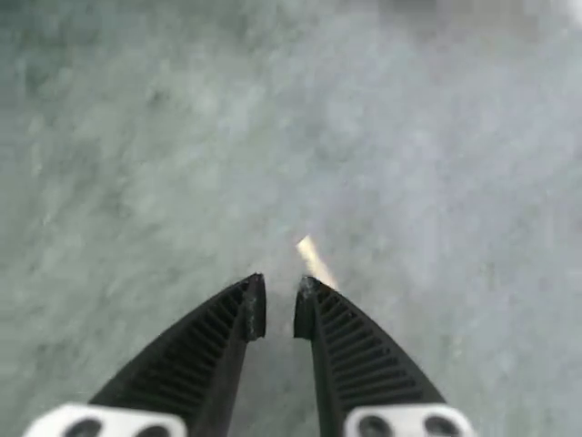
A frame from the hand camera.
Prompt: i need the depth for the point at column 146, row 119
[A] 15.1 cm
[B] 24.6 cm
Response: [A]

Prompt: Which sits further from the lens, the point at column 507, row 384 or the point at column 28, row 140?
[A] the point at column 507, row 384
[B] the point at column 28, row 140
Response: [A]

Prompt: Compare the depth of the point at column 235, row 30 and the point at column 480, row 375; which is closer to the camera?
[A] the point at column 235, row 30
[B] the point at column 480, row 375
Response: [A]

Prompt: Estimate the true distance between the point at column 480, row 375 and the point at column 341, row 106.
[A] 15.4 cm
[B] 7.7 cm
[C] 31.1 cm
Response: [A]

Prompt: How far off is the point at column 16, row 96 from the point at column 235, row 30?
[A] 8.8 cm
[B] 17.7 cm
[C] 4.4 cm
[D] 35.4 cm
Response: [A]

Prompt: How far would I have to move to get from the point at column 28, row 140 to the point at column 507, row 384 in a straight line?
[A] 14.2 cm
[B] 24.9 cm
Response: [B]

